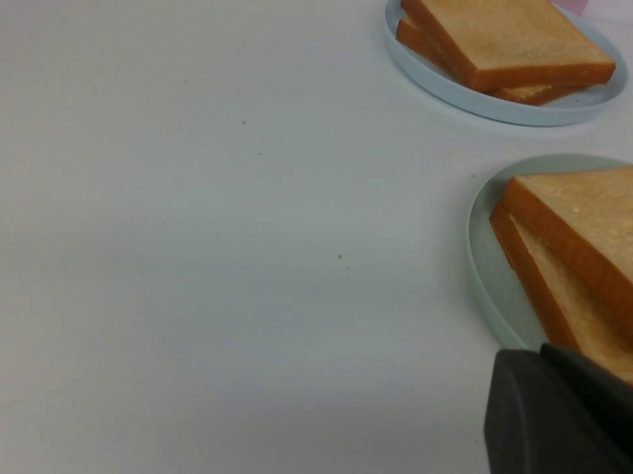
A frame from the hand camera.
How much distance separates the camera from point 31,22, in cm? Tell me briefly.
Around 39.6cm.
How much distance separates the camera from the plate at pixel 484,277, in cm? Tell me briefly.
Around 29.1cm.
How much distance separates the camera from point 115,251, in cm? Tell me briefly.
Around 26.8cm.
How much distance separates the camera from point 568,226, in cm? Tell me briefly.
Around 26.8cm.
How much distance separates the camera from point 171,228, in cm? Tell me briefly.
Around 28.4cm.
